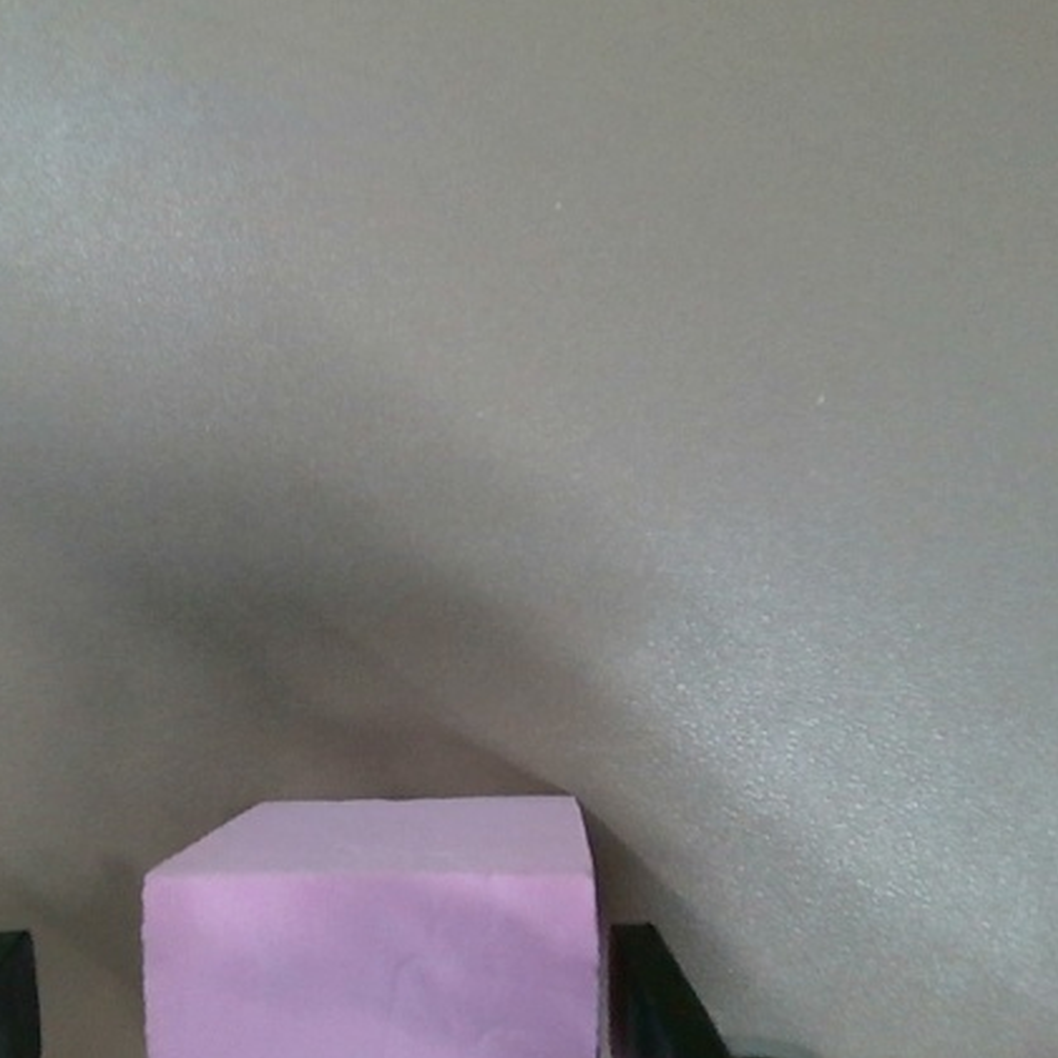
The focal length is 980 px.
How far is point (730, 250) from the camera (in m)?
0.184
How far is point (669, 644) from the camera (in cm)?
18.2
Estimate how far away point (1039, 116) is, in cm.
17.7
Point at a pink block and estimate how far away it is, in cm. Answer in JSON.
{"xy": [370, 971], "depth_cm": 12.4}
